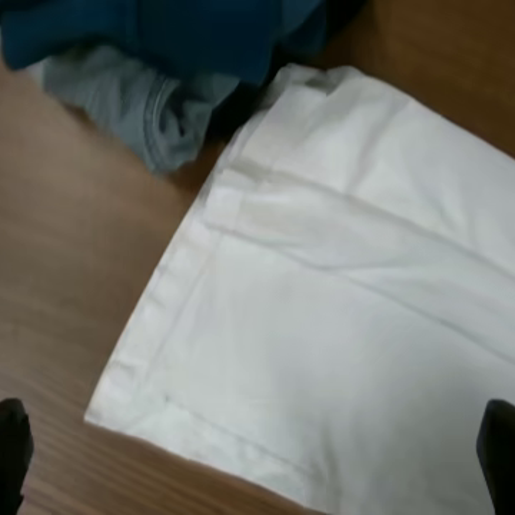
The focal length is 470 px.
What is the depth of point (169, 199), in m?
0.336
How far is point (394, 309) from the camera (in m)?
0.351
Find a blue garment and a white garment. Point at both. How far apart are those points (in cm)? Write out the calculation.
Blue garment: at (192, 36), depth ≈ 22.3 cm
White garment: at (392, 285), depth ≈ 35.1 cm
Gap across the image ≈ 18.5 cm
Depth gap = 35.1 - 22.3 = 12.8 cm
Total distance = √(gap across the image² + depth gap²) = √(18.5² + 12.8²) = 22.5 cm
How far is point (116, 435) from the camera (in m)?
0.339
